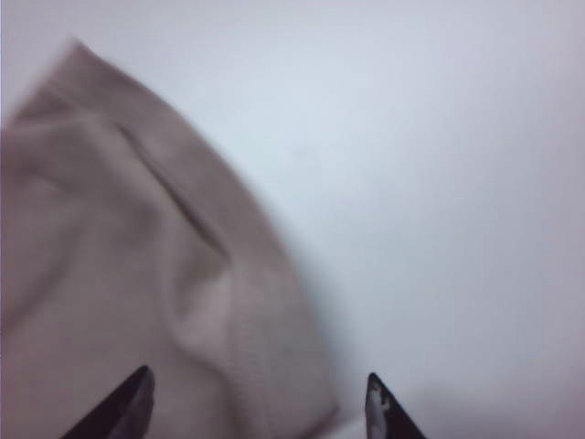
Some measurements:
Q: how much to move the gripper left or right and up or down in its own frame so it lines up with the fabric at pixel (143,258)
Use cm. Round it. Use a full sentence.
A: The in-plane displacement from the gripper axis to the fabric at pixel (143,258) amounts to 6 cm to the left and 2 cm down.
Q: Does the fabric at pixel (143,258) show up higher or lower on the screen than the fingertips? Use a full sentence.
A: In the image, the fabric at pixel (143,258) appears higher than the fingertips.
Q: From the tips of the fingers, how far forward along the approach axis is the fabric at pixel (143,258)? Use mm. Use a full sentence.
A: Depth-wise, along the approach, the fabric at pixel (143,258) lies in front of the fingers by 74 mm.
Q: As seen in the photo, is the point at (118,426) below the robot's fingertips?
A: Yes.
